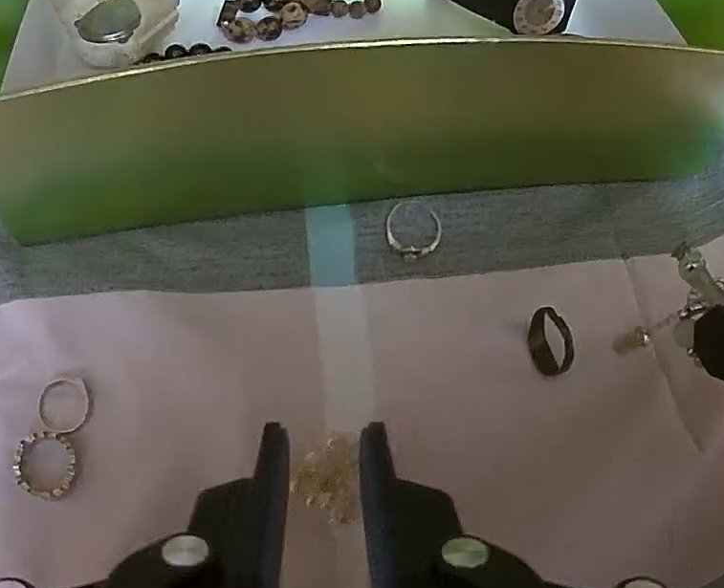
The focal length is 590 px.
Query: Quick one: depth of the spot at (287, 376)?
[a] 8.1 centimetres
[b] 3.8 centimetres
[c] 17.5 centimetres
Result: c
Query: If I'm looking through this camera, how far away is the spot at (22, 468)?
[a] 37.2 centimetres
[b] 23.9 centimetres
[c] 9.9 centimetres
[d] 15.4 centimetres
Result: d
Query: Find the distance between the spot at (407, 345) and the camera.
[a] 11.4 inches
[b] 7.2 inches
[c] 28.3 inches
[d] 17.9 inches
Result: b
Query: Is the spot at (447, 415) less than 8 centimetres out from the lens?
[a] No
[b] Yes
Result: a
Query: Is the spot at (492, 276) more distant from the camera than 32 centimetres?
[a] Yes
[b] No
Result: b
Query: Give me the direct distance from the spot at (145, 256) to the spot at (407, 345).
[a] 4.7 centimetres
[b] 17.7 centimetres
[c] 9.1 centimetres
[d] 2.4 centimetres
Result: c
